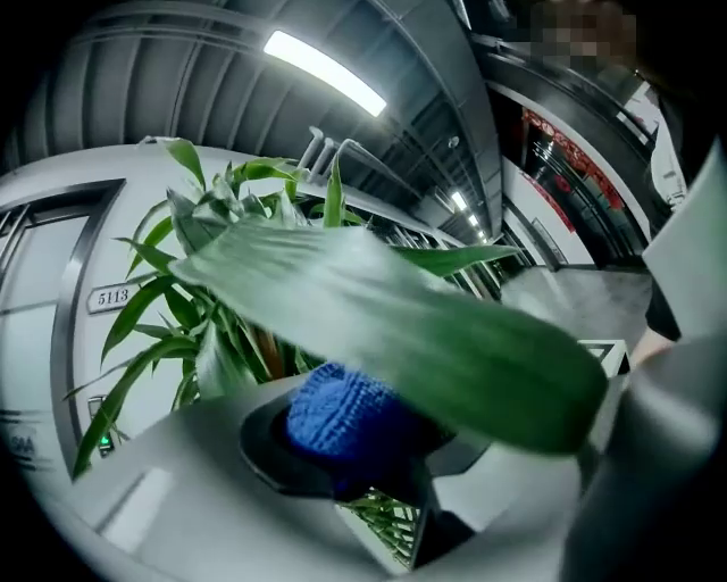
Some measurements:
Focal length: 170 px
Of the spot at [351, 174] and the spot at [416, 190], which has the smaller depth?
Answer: the spot at [351, 174]
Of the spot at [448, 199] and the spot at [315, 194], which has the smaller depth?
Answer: the spot at [315, 194]
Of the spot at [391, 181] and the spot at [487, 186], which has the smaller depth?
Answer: the spot at [391, 181]
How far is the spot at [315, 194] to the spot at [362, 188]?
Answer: 1.22 m
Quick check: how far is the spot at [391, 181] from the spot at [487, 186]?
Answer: 2.83 m
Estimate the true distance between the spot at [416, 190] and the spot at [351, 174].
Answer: 1.14 m
